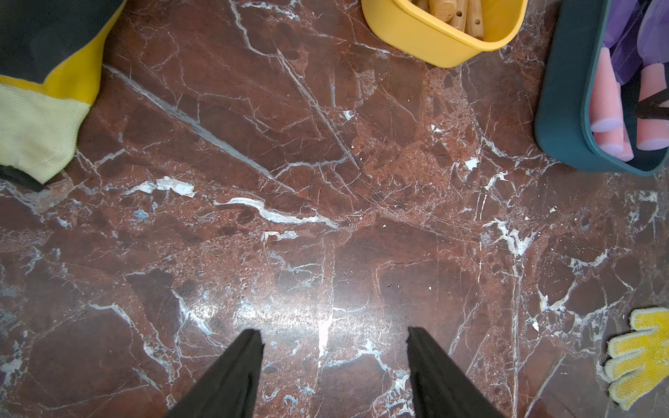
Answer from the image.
Camera frame vertical offset sign from the gripper axis for the yellow box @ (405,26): up
the yellow box left or right of hand: right
approach-axis distance from the gripper tips to the yellow box (cm): 20.9
